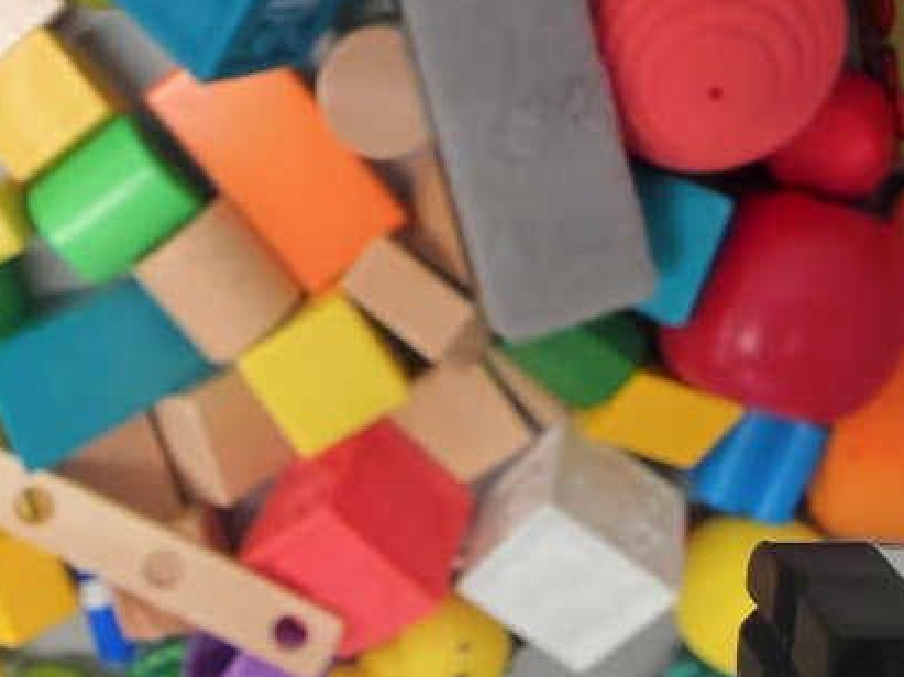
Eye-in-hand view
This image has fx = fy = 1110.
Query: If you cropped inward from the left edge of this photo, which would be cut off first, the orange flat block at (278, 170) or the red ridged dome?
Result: the orange flat block
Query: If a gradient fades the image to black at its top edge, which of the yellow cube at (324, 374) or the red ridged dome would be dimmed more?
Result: the red ridged dome
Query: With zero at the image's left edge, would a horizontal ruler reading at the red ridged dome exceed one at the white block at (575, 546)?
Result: yes
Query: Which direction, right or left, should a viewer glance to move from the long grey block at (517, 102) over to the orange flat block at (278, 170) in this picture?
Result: left
